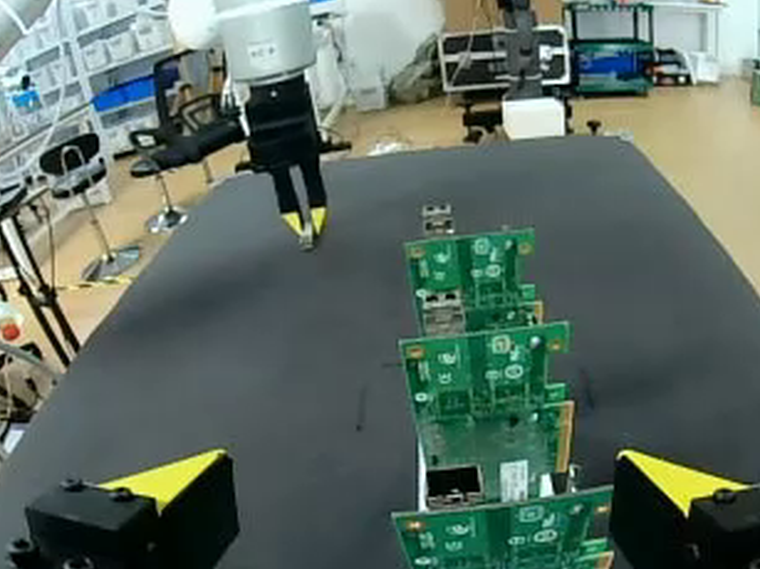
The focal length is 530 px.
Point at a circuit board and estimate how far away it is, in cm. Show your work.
Location: (466, 280)
Edge pixels: (412, 288), (520, 278)
Apparent span = sqrt((520 - 412)**2 + (288 - 278)**2) = 108 px
Actual span ~ 5.7 cm
Distance from the camera = focal length * actual span / apparent span = 530 * 5.7 / 108 = 28.0 cm
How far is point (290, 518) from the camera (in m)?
0.293
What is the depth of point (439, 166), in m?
0.745
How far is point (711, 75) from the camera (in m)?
3.739
